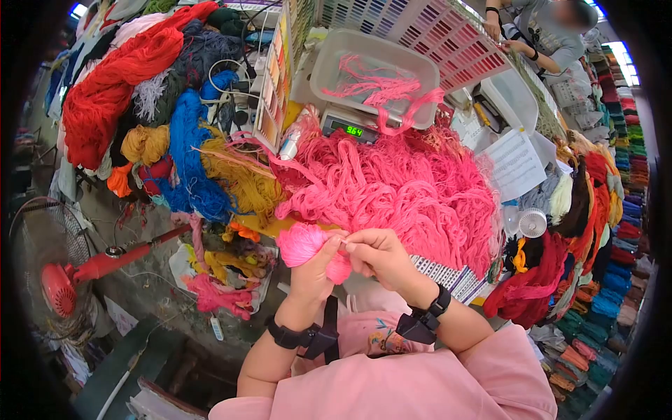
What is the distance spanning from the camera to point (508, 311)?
0.643 m

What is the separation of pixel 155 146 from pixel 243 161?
0.235 meters

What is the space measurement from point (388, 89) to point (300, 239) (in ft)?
1.368

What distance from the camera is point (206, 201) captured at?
0.455m

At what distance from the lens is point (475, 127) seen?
1.919ft

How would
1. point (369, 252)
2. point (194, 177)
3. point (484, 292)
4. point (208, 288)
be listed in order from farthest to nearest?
point (208, 288), point (484, 292), point (194, 177), point (369, 252)

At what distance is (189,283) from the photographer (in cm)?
105.2

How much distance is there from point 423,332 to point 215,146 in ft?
1.759

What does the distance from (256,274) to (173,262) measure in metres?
0.542

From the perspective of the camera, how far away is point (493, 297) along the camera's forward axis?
696mm

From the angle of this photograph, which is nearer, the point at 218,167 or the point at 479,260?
the point at 218,167

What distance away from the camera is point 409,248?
561 millimetres

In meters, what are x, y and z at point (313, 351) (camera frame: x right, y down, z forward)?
(-0.036, 0.223, 0.286)

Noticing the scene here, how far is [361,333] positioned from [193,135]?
55.5cm

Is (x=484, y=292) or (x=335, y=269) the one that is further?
(x=484, y=292)

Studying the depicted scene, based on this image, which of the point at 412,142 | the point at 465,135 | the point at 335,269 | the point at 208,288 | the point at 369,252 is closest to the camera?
the point at 369,252

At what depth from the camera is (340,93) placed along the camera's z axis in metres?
0.448

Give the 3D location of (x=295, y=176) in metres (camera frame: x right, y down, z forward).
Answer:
(-0.098, -0.083, 0.516)

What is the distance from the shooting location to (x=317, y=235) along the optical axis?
11.16 inches

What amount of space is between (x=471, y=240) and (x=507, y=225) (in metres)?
0.257

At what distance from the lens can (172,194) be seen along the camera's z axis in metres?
0.454

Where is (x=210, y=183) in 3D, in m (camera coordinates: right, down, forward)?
(-0.304, -0.065, 0.453)

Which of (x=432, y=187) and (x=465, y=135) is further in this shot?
(x=465, y=135)
